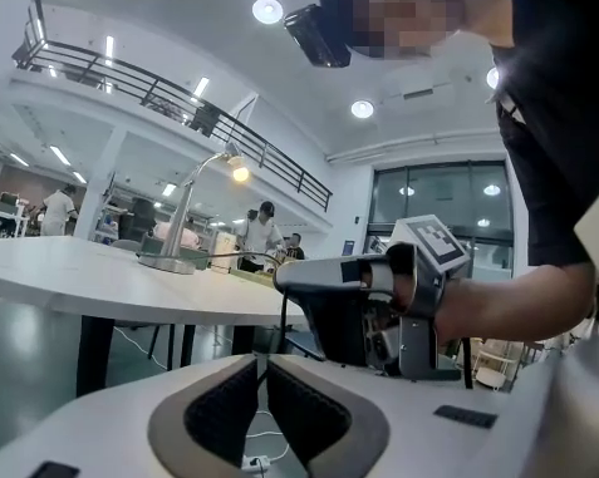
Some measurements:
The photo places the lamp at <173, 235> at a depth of 0.42 meters.
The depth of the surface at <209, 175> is 3.38 meters.
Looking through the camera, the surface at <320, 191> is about 5.65 meters away.
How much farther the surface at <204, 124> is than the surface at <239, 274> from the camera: 1.12 meters.
